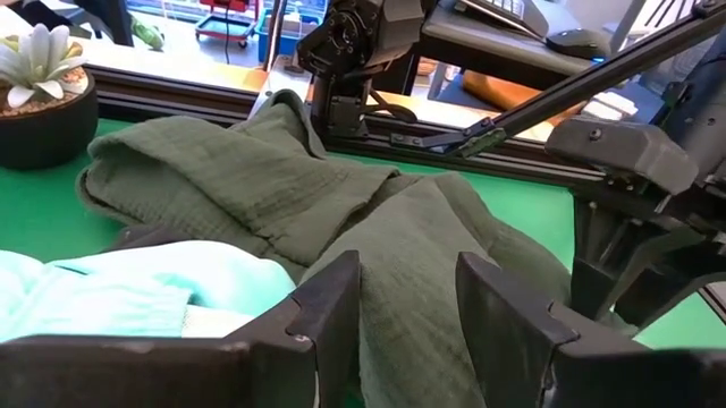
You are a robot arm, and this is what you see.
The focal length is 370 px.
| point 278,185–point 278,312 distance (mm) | 193 |
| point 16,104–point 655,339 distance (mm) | 474 |
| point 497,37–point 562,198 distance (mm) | 337 |
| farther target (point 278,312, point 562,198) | point 562,198 |
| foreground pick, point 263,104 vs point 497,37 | point 263,104 |
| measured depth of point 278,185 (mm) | 253 |
